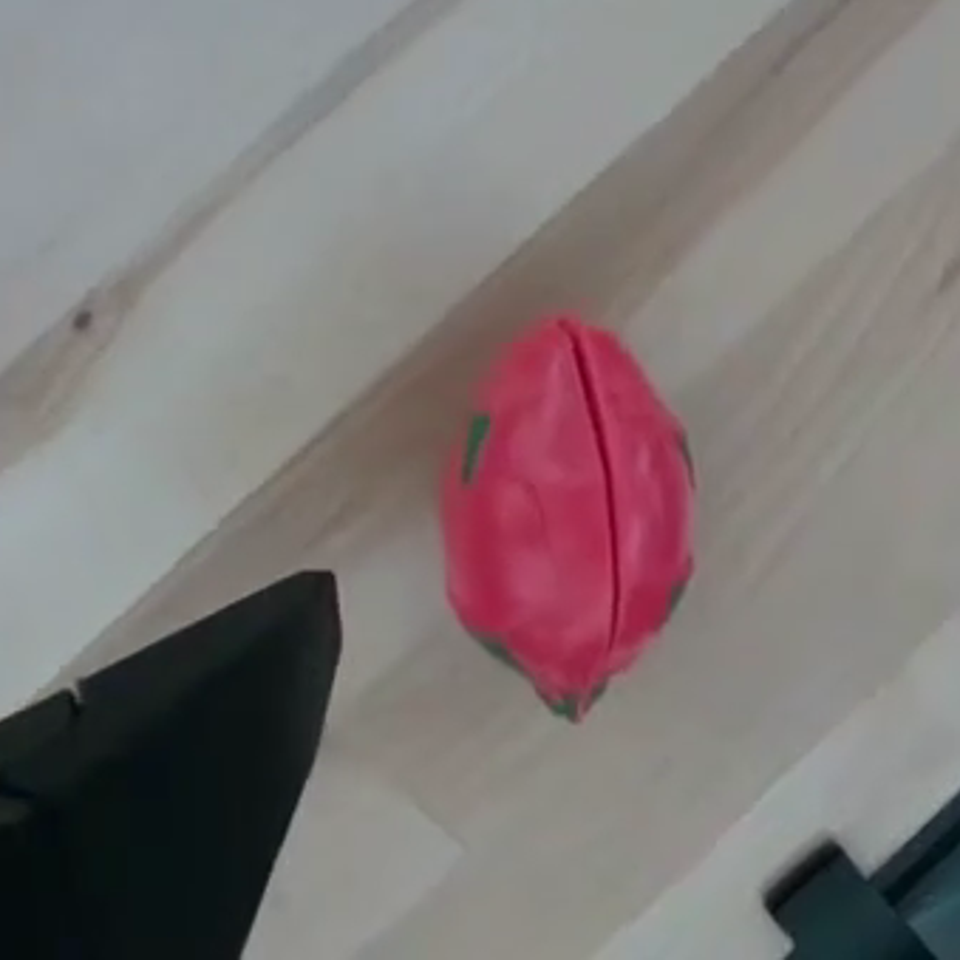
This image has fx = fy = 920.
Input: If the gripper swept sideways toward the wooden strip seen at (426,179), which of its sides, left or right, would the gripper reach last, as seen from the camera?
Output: left
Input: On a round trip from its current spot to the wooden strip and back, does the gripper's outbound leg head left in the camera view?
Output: yes
